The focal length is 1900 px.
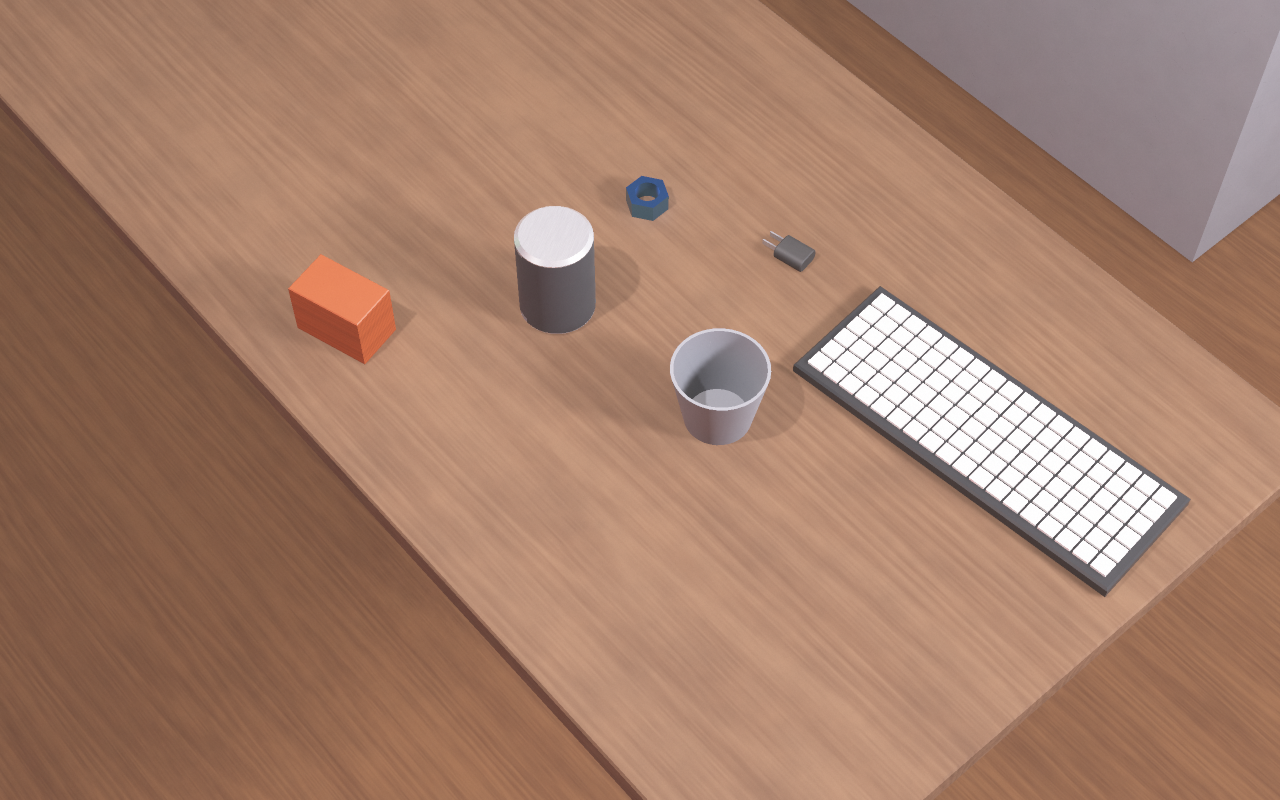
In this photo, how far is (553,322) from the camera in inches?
71.34

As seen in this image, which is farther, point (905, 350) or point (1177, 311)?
point (1177, 311)

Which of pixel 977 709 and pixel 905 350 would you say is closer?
pixel 977 709

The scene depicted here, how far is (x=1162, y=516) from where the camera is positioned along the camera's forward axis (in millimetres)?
1699

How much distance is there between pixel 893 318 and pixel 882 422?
0.120m

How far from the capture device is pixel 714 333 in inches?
68.53

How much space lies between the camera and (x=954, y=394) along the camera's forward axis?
69.72 inches

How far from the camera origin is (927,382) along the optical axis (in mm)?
1779

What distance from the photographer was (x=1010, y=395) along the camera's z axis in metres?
1.770

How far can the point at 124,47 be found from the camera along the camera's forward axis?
205.3cm

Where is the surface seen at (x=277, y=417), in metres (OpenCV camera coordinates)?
(-0.525, 0.025, 2.756)

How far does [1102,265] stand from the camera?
9.575 feet

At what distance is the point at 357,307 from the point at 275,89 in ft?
1.205

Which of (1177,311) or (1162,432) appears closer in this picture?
(1162,432)

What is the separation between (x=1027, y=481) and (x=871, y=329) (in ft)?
0.704

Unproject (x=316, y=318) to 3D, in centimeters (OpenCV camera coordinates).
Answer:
(-30.5, -7.7, 179.7)

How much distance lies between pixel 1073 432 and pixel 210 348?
150.1 cm

